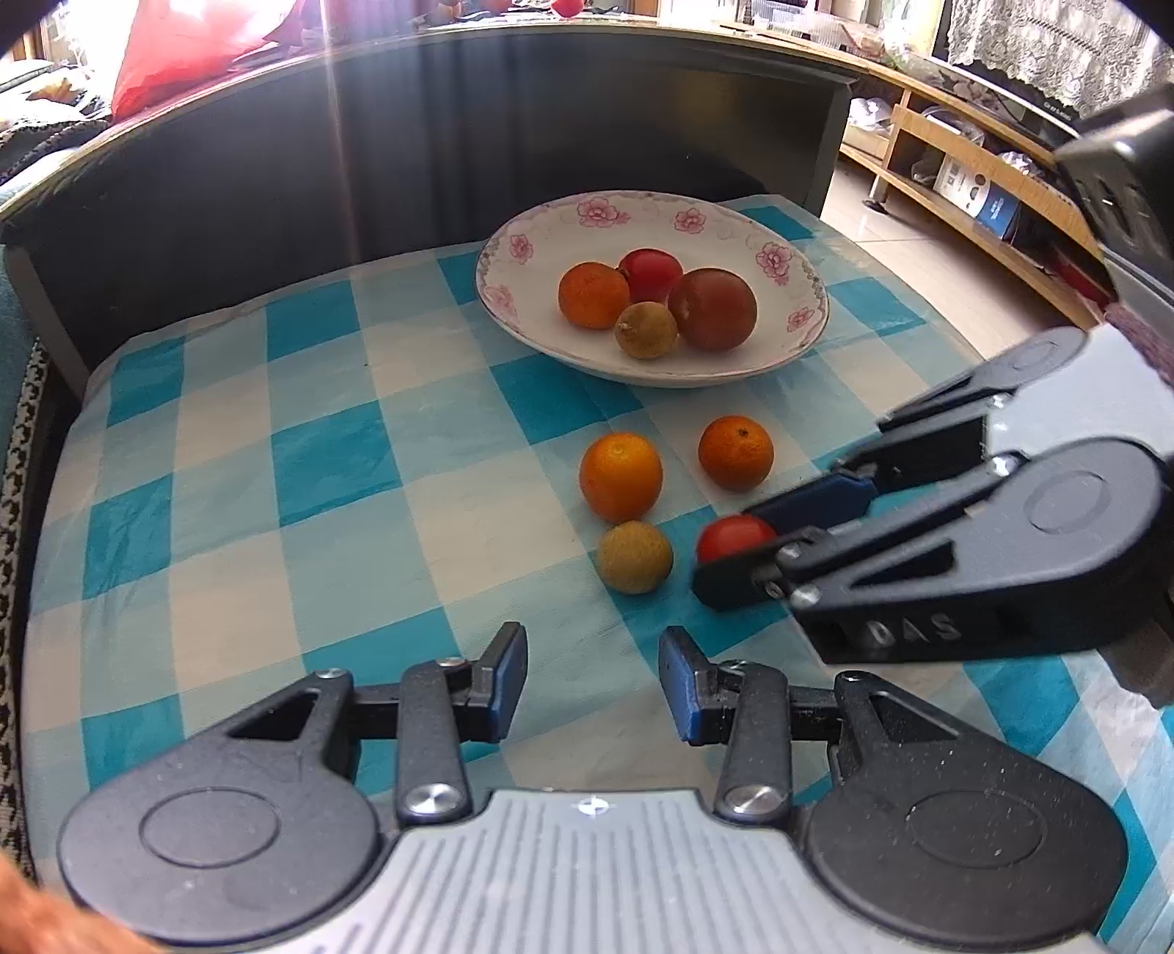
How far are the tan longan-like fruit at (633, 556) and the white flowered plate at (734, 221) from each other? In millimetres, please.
235 millimetres
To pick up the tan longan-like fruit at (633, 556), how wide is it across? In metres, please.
0.027 metres
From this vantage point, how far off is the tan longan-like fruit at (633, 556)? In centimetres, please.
18.0 centimetres
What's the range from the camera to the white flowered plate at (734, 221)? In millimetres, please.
294 millimetres
